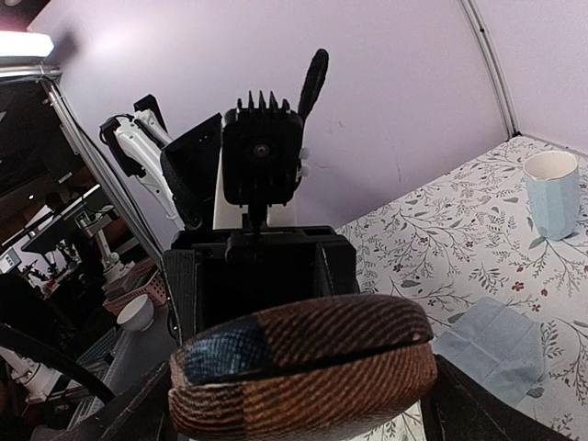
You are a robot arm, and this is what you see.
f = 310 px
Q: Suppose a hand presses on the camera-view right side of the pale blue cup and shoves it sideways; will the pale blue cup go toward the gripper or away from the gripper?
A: toward the gripper
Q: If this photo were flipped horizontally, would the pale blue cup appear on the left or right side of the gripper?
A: left
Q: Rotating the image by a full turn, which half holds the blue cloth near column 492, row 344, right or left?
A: right
